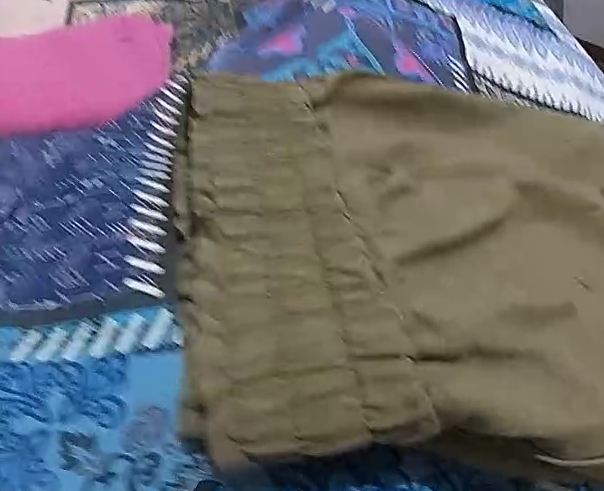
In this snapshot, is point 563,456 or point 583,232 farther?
point 583,232

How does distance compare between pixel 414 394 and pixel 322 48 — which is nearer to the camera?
pixel 414 394

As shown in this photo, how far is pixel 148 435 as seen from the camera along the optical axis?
146mm

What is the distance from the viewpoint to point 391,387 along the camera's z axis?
4.74 inches

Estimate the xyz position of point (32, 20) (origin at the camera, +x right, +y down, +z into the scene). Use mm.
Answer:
(-267, -229, 420)

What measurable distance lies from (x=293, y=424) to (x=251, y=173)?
9.4 cm

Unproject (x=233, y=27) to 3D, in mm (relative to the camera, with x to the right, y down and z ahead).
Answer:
(-57, -165, 363)

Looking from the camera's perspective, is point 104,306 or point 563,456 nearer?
point 563,456

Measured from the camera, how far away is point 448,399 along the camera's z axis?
0.379 feet

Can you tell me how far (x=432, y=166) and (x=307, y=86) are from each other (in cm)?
6.7

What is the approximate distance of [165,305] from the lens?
177mm

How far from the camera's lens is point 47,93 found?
30.1 centimetres

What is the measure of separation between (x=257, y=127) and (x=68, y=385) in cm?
11.6

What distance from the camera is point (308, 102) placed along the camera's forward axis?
22.0 cm

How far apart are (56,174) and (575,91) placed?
1.462ft

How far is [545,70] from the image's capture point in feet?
1.445

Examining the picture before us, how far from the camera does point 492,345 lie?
129 mm

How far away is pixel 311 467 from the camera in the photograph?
0.423 ft

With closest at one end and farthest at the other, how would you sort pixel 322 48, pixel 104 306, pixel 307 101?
pixel 104 306
pixel 307 101
pixel 322 48

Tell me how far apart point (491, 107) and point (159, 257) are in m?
0.244

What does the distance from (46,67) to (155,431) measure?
29.2cm

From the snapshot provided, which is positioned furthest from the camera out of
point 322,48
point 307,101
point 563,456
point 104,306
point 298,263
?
point 322,48

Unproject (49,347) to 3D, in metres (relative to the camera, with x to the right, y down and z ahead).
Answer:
(-0.090, 0.031, 0.164)
